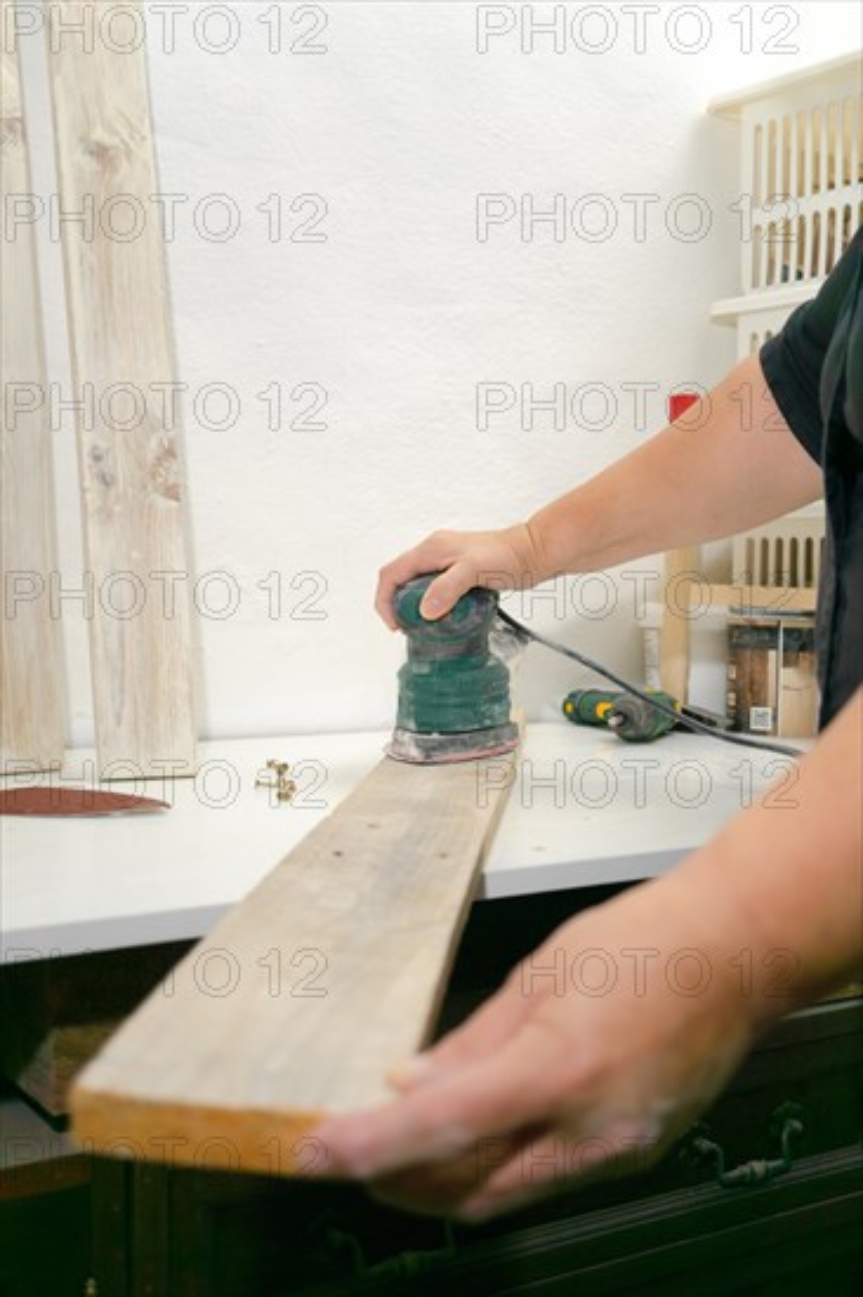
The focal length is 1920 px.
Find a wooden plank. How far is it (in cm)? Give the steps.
Position in the image: (302, 982)
Opposite edges: (137, 1156), (510, 755)
Span in pixels = √((510 - 137)² + (1156 - 755)²) = 548 px
Real span ≈ 27.1 cm
Depth = focal length · real span / span in pixels = 1920 · 27.1 / 548 = 94.9 cm
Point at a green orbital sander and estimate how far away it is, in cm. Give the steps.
Position in the image: (451, 682)
Opposite edges: (435, 574), (456, 760)
Span in pixels = √((456 - 435)² + (760 - 574)²) = 187 px
Real span ≈ 13.7 cm
Depth = focal length · real span / span in pixels = 1920 · 13.7 / 187 = 140.7 cm
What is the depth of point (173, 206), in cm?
153.2
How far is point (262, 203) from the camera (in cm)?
156.6
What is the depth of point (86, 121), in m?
1.428
